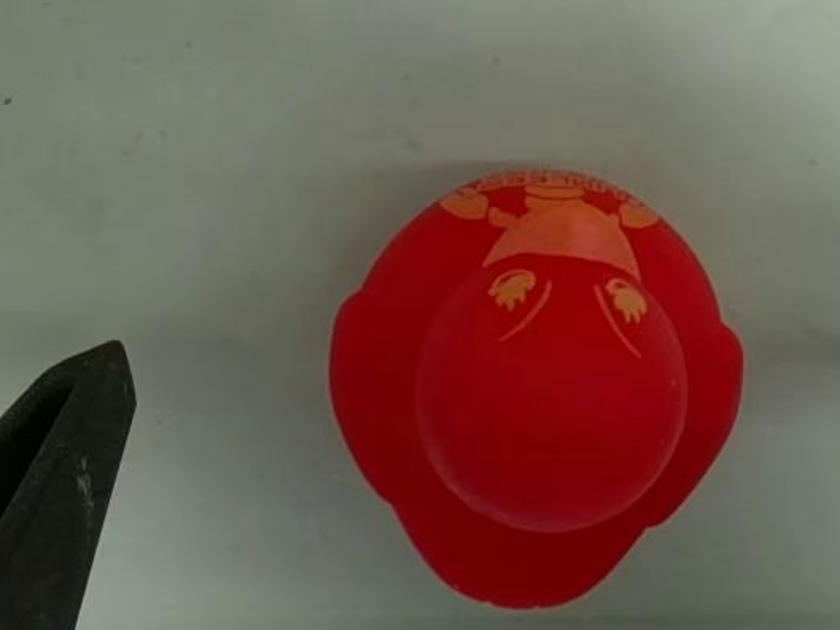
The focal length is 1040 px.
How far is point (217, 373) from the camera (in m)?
0.136
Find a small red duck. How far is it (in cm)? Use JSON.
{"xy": [533, 373], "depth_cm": 8.9}
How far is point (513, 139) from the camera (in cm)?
12.0
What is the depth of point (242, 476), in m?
0.144
